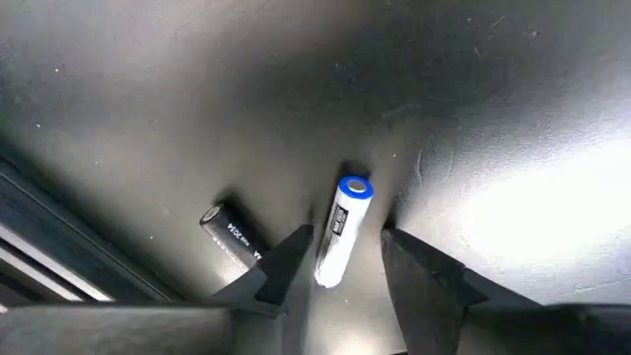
Pushing the white battery near (353, 195) in a straight line until it touches the dark battery near (235, 236): which way does the white battery near (353, 195) travel in the camera's view, right or left? Answer: left
In a mirror-image copy of this photo, is the dark battery near (235, 236) to the left or right of the white battery near (353, 195)? Answer: right
